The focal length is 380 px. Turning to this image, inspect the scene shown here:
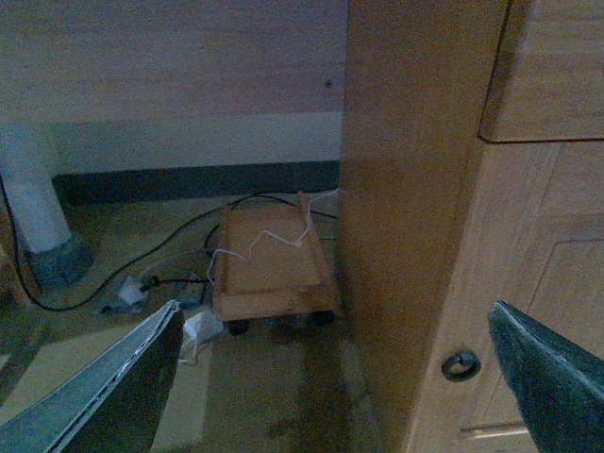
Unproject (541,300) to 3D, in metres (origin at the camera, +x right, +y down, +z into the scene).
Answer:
(0.221, 0.064, 0.344)

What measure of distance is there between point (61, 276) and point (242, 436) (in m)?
0.563

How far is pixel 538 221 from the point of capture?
0.293 m

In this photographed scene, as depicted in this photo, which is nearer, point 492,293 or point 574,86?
point 574,86

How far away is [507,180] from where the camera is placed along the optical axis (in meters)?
0.268

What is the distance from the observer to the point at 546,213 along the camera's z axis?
290mm

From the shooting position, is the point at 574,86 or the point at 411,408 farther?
the point at 411,408

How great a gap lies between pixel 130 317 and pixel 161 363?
0.792 meters

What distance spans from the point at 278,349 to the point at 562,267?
21.08 inches

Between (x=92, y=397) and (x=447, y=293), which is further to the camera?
(x=447, y=293)

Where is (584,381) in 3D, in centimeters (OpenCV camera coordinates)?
(5.4, 2.9, 7.1)

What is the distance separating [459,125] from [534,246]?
4.86 inches

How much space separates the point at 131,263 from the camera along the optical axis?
35.45 inches

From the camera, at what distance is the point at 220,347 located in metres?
0.740

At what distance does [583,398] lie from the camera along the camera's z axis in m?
0.071

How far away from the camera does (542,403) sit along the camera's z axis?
0.266 feet

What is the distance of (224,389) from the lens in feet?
2.198

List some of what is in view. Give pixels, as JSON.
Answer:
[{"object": "small wooden wheeled stand", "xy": [269, 265]}]
